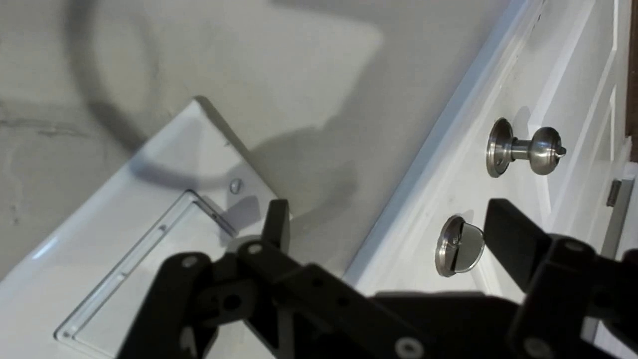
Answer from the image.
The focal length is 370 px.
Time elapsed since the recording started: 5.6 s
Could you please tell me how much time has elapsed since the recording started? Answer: 5.6 seconds have elapsed since the recording started.
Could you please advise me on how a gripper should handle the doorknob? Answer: Grip the knob firmly around its rounded sides and turn it gently before moving the door.
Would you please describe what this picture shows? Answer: A black gripper is in front of a white door with a metal knob and a deadbolt, beside a pale wall and a white panel-like object with a rectangular outline.
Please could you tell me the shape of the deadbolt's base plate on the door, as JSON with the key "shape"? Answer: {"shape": "round"}
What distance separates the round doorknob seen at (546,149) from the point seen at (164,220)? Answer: 0.380 m
